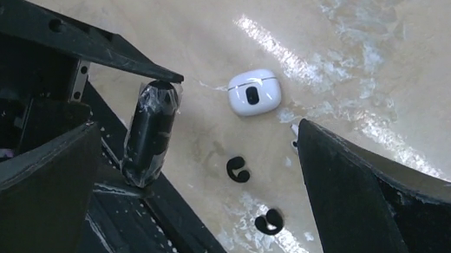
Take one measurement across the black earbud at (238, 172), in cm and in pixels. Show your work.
Actual size ~ 2.6 cm
Edges: (232, 158), (242, 182)
Size in the image = sqrt((242 - 232)**2 + (182 - 158)**2) = 26 px
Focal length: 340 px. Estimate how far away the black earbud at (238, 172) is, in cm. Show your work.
Depth = focal length * actual size / size in the image = 340 * 2.6 / 26 = 34.0 cm
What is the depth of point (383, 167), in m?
0.090
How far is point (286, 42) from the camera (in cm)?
36.7
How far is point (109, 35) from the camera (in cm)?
25.0
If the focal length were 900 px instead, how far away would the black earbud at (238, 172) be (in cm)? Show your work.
Depth = focal length * actual size / size in the image = 900 * 2.6 / 26 = 90.0 cm
